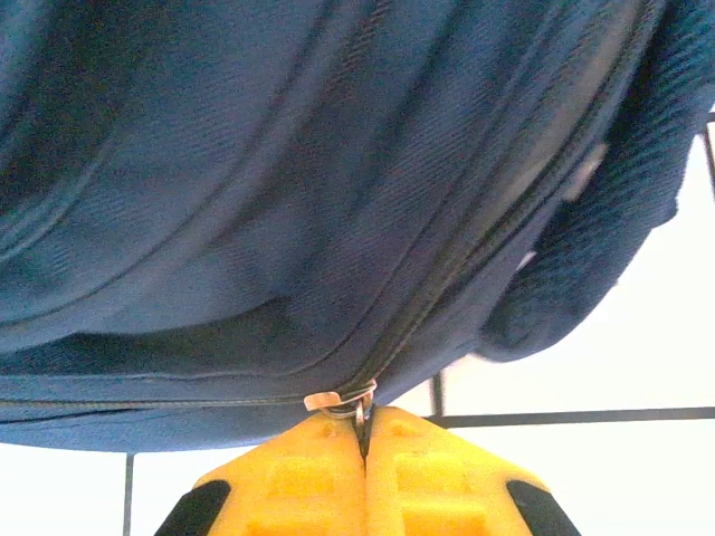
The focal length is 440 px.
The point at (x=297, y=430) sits 7.8 cm from the camera.
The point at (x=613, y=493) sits 13.4 cm from the camera.
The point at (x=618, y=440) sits 13.7 cm from the camera.
